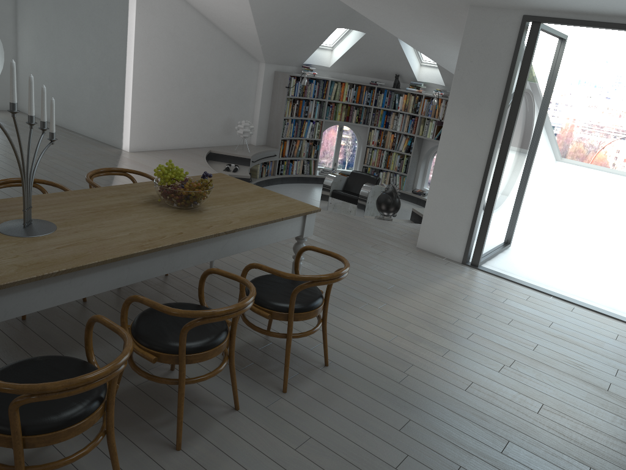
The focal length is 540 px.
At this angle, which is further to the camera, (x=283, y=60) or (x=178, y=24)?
(x=283, y=60)

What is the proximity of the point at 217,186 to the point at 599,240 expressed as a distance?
5.60 m

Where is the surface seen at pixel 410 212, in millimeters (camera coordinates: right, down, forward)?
(1764, -110, 9803)

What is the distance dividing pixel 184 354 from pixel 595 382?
2.82 meters

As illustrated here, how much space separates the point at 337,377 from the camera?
3.27 m

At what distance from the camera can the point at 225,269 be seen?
4.53m

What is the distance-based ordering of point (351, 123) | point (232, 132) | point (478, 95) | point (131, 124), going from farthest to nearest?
point (351, 123)
point (232, 132)
point (131, 124)
point (478, 95)

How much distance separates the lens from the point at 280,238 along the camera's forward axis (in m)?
3.59

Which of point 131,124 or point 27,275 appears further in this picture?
point 131,124

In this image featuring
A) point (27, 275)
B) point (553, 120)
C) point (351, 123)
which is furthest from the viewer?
point (553, 120)

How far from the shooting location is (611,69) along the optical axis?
64.1ft

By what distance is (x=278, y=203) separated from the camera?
377cm

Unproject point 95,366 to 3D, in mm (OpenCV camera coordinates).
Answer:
(-902, 610, 2244)

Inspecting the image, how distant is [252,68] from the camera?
955 centimetres

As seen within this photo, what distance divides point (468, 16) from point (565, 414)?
11.8 ft

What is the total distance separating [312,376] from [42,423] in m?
1.66

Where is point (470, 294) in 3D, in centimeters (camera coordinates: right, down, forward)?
(139, 67, 480)

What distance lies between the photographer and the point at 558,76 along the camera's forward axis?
2062 cm

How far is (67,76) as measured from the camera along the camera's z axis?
28.6 feet

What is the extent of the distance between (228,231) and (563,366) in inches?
100

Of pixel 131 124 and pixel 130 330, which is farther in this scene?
pixel 131 124

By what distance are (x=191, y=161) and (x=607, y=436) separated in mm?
6420

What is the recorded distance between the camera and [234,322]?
2.69m
